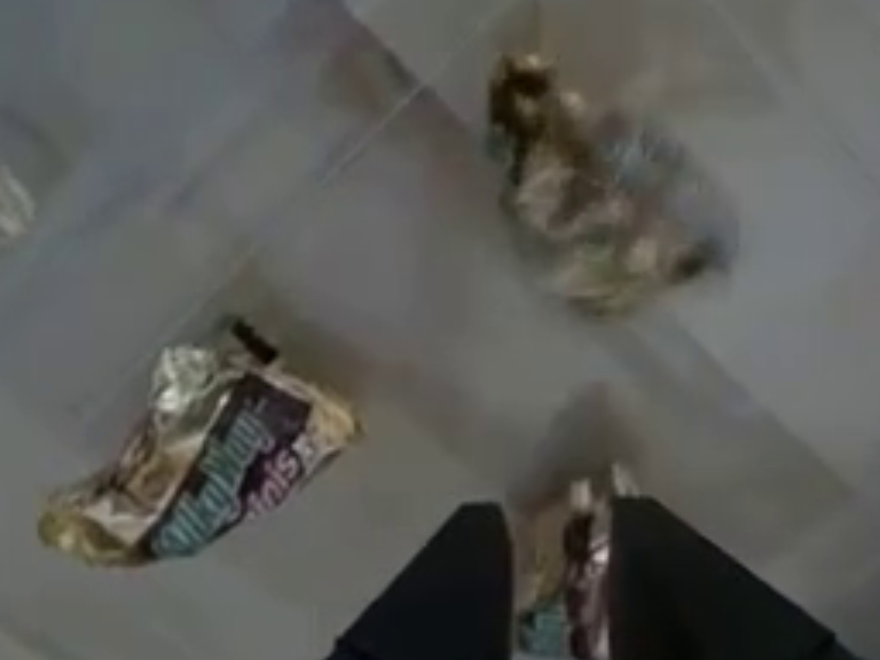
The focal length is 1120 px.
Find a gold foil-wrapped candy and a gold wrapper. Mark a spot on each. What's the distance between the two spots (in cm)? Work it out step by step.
Gold foil-wrapped candy: at (617, 218), depth ≈ 18.2 cm
Gold wrapper: at (242, 431), depth ≈ 18.5 cm
Offset across the image ≈ 7.1 cm
Depth offset = 18.5 - 18.2 = 0.3 cm
Distance = √(offset across the image² + depth offset²) = √(7.1² + 0.3²) = 7.1 cm
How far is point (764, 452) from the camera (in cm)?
20.0
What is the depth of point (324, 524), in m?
0.209
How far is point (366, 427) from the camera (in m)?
0.200
